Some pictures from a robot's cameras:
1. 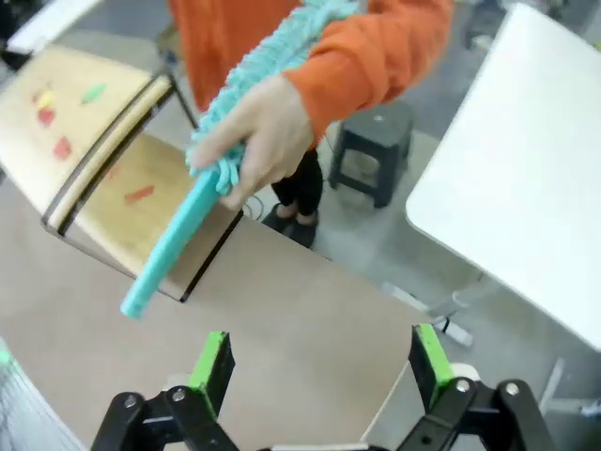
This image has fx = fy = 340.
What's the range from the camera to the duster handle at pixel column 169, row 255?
27.7 centimeters.

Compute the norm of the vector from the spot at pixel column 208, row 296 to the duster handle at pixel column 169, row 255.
35.6 centimeters.

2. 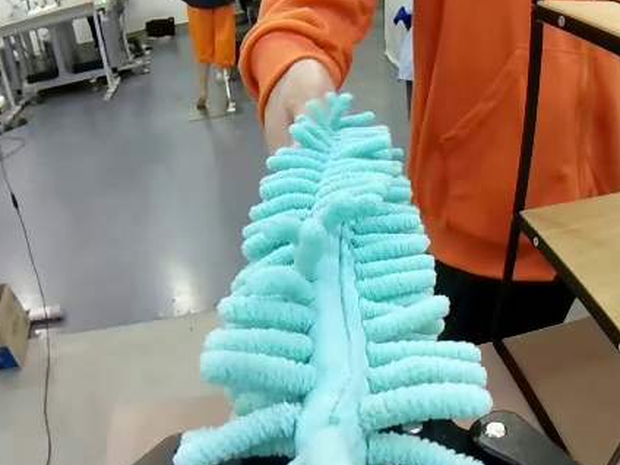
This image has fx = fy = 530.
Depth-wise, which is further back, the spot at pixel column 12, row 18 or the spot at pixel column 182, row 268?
The spot at pixel column 12, row 18.

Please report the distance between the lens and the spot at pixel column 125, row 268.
217.9 centimeters.

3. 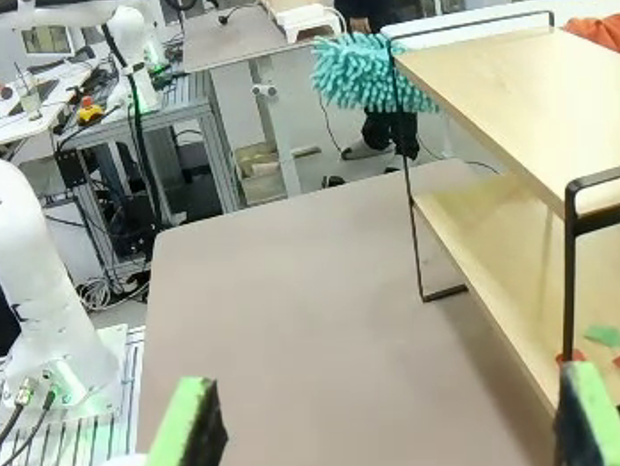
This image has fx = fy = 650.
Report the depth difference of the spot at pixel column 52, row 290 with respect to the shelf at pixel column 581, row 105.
46.2 centimeters.

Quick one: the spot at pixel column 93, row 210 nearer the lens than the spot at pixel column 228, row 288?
No.

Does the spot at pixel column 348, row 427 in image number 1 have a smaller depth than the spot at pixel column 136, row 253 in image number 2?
Yes.

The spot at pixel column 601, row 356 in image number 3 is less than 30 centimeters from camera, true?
No.

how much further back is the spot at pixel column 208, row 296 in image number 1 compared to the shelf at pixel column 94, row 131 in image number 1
25.7 centimeters.

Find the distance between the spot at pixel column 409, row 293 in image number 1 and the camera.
136.2 centimeters.

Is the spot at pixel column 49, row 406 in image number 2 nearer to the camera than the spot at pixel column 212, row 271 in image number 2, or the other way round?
The spot at pixel column 49, row 406 in image number 2.

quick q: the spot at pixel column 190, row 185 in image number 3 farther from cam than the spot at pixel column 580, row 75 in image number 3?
Yes.

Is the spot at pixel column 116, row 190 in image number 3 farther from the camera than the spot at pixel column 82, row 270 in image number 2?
Yes.

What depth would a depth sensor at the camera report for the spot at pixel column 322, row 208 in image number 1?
157.3 centimeters.

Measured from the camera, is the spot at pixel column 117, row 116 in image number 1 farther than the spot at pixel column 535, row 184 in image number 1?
No.

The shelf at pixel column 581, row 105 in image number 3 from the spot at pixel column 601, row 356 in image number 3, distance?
19.6 centimeters.

